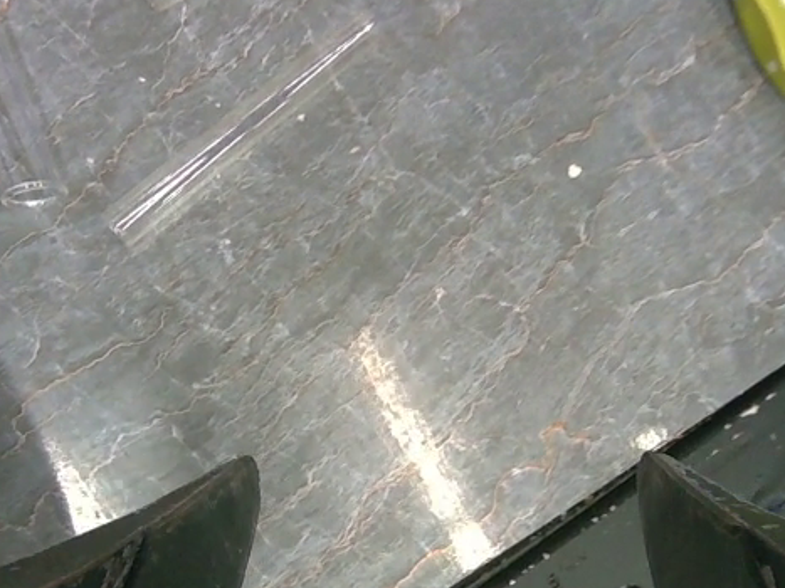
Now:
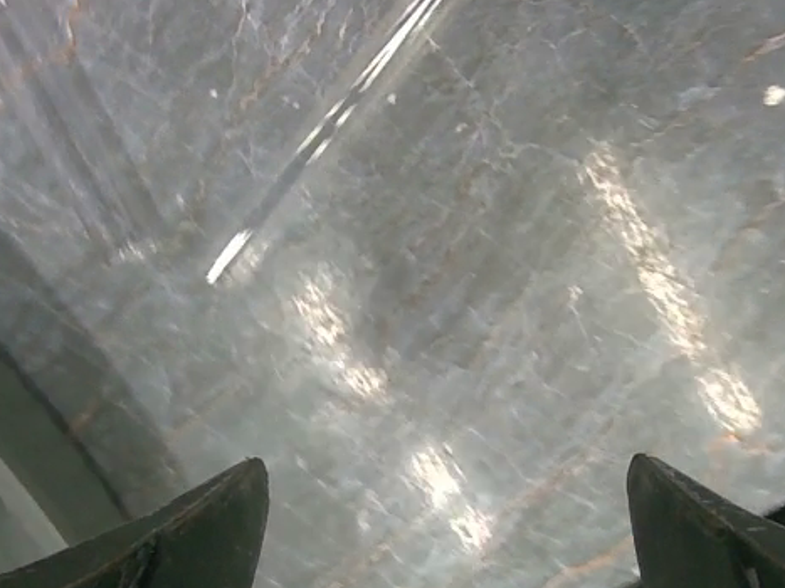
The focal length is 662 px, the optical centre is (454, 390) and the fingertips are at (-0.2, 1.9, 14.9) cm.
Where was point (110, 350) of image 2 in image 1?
out of view
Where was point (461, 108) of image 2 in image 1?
[356, 135]
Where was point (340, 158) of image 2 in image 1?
[251, 154]
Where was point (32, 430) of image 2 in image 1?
out of view
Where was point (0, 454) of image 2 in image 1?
out of view
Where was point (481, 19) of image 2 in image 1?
[375, 76]
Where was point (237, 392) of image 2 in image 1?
[118, 353]
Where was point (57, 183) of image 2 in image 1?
out of view
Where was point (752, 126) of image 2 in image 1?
[561, 189]
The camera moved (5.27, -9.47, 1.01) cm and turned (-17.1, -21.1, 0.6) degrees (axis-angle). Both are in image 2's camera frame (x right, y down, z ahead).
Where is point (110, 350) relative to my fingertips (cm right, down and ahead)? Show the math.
Same point in image 1: out of view, so can't triangulate
Depth ≈ 25.6 cm
Right of the camera ≈ -13.5 cm
Down from the camera ≈ -1.6 cm
From the fingertips = (right, down, depth) - fingertips = (-13.5, -1.6, 25.6) - (-0.2, 1.9, 14.9) = (-13.3, -3.5, 10.7) cm
Between the fingers? no
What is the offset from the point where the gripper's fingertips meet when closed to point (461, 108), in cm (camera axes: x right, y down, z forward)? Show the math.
Same point in image 1: (356, 135)
Lens distortion: small
Corrected for the turn = (356, 135) rotated by (17.1, 21.1, -0.6) degrees = (605, -138)
Shift in y = -138 - 108 = -246 px
Pixels from centre = -138 - 390 = -528 px
Depth = (focal length * move down - pixels from centre * move ahead) / shift = (662 * (-9.47) - (-528) * 1.01) / (-246) = (-6269.14 - (-533.28)) / (-246) = -5735.86 / (-246) = 23.3 cm
Right of the camera = (x - centre x) * depth / focal length = (461 - 454) * 23.3 / 662 = 0.2 cm
Down from the camera = (y - centre y) * depth / focal length = (108 - 390) * 23.3 / 662 = -9.9 cm
From the fingertips = (right, down, depth) - fingertips = (0.2, -9.9, 23.3) - (-0.2, 1.9, 14.9) = (0.4, -11.8, 8.4) cm
Between the fingers? no
